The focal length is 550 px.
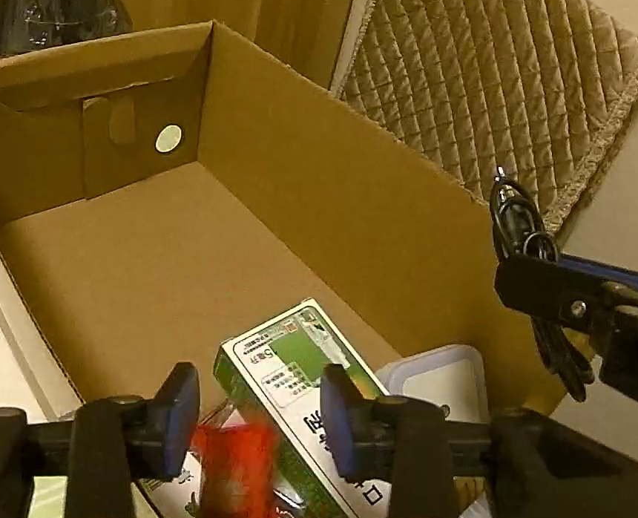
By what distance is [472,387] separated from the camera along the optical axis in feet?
0.920

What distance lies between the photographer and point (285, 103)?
0.347m

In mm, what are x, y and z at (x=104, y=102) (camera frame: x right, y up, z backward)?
(-141, 104, -339)

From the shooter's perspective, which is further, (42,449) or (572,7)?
(572,7)

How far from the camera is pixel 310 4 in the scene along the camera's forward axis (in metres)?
0.790

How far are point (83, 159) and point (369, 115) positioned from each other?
536 millimetres

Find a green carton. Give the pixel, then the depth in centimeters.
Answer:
(294, 371), 23.8 centimeters

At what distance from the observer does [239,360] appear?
0.762 ft

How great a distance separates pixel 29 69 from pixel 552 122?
565 mm

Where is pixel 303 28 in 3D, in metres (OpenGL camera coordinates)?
(-0.019, 0.360, -0.818)

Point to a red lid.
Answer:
(236, 477)

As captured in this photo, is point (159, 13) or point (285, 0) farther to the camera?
point (285, 0)

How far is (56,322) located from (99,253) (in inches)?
2.51

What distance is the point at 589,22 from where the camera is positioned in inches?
21.55

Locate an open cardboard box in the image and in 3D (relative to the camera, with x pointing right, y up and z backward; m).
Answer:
(347, 156), at (0.017, 0.060, -0.324)

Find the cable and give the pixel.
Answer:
[521,222]

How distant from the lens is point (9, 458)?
0.241 ft

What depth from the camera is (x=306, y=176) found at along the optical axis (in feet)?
1.177

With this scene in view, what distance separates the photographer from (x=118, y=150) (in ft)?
1.237

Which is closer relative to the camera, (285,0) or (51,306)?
(51,306)

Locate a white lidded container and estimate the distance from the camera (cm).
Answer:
(435, 377), 27.3 cm

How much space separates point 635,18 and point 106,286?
0.642 metres
